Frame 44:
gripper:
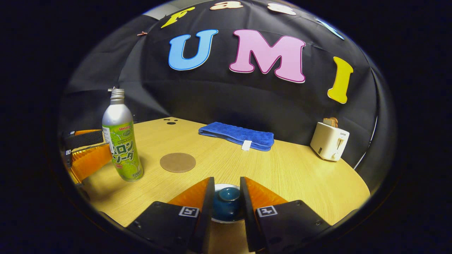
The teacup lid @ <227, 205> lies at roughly four inches from the camera.
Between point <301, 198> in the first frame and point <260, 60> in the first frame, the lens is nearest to point <301, 198> in the first frame.
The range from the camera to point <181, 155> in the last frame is thirteen inches.
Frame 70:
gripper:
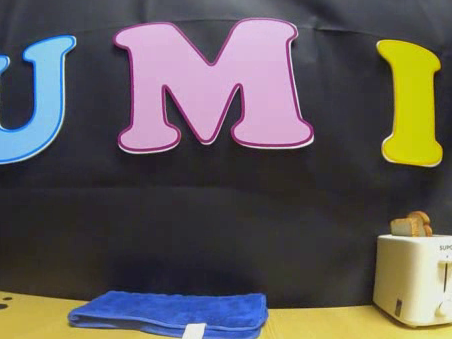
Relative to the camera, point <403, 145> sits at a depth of twenty-four inches.
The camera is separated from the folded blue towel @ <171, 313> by twenty inches.
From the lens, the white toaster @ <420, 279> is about seventeen inches away.
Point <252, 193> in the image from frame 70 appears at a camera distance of twenty-five inches.
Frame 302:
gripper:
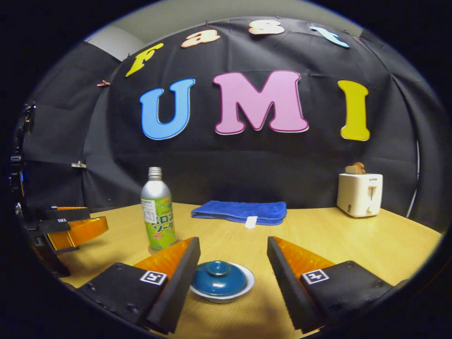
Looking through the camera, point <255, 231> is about sixteen inches away.
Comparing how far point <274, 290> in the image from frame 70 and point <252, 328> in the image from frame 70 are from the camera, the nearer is point <252, 328> in the image from frame 70.
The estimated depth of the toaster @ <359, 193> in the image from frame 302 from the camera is thirteen inches.
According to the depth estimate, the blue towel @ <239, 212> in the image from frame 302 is twenty-one inches from the camera.
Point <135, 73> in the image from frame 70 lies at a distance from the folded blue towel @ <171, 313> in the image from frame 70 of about twenty-one inches.
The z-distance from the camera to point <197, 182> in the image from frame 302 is twenty-eight inches.
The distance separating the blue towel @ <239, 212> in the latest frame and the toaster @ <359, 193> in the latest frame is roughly eighteen inches.
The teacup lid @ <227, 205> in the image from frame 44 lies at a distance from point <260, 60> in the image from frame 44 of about twenty-four inches.
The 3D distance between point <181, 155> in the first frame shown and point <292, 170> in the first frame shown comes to fourteen inches.
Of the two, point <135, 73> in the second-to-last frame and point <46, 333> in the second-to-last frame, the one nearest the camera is point <46, 333> in the second-to-last frame.
